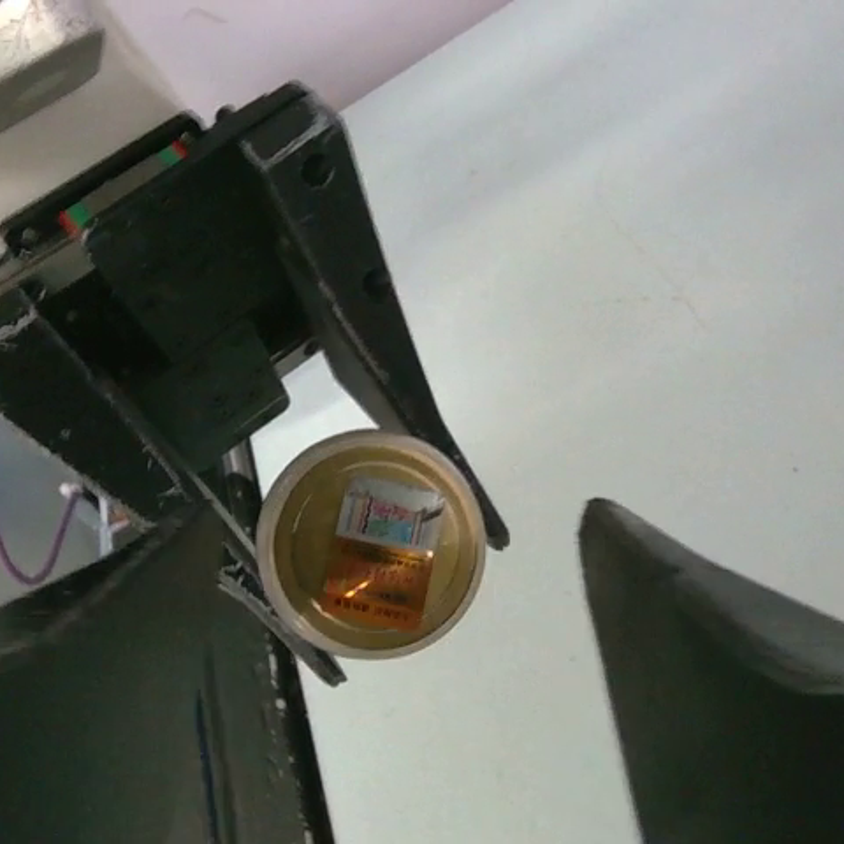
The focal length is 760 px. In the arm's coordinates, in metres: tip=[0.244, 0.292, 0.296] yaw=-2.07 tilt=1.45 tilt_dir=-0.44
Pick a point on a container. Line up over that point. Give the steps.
Container: pixel (368, 523)
Where the gripper would land: (400, 512)
Error right in the image: about 0.001 m
Error up in the image: about -0.008 m
Image right, in the arm's axes = (cos(yaw), sin(yaw)) = (cos(-2.07), sin(-2.07)) = (-0.479, -0.878)
Image up, in the arm's axes = (-sin(yaw), cos(yaw)) = (0.878, -0.479)
Move = error right * image right + error up * image up = 0.001 * (-0.479, -0.878) + (-0.008) * (0.878, -0.479) = (-0.008, 0.003) m
New position = tip + move = (0.244, 0.292) + (-0.008, 0.003) = (0.236, 0.295) m
Length of the move = sqrt((-0.008)^2 + 0.003^2) = 0.009 m
Lined up before the move (within 0.02 m)? 0.009 < 0.02, so yes
